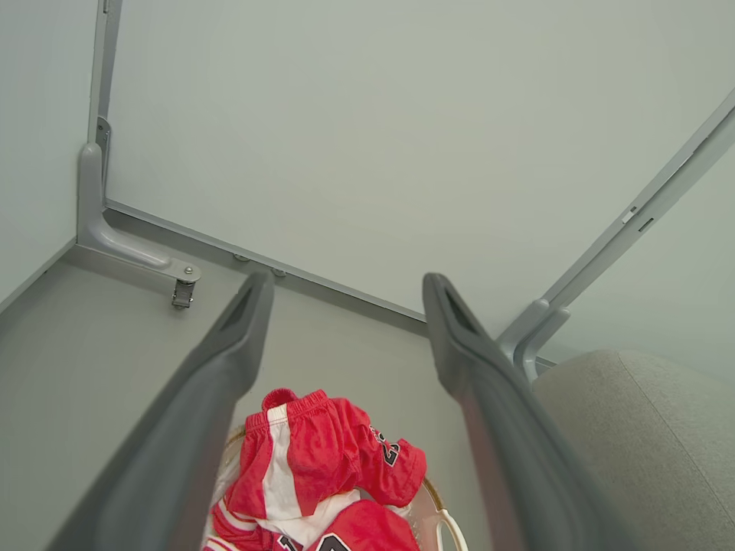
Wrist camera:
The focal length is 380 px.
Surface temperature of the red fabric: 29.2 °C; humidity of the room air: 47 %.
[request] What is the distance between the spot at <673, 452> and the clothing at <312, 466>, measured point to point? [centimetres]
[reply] about 46.4 centimetres
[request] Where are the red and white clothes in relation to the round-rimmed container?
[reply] The red and white clothes are in the round-rimmed container.
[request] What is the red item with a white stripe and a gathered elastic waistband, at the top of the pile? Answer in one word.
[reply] Shorts
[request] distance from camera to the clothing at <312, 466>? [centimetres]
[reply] about 40.2 centimetres
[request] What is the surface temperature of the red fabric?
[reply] 29.2 °C
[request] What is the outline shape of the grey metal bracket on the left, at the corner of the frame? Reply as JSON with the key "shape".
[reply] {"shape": "L-shaped"}
